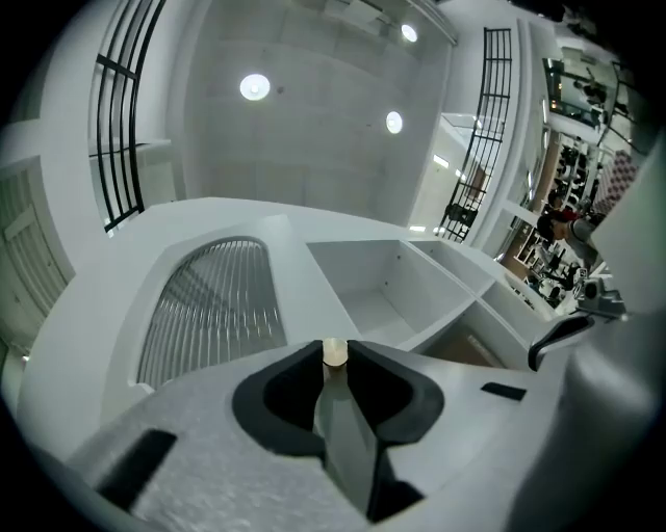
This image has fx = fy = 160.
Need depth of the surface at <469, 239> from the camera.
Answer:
~308.1 cm
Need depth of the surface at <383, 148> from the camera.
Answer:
~402.2 cm
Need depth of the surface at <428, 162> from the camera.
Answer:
~380.7 cm
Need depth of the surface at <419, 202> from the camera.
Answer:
~476.5 cm
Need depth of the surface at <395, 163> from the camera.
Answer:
~423.0 cm
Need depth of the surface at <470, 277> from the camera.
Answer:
~53.7 cm
